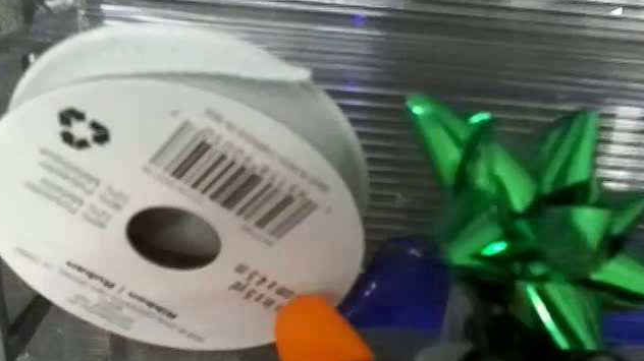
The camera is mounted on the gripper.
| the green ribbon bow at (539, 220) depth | 136 millimeters |
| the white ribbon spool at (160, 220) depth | 159 millimeters |
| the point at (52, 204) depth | 154 millimeters |
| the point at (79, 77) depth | 139 millimeters |
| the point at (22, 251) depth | 164 millimeters |
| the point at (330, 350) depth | 141 millimeters |
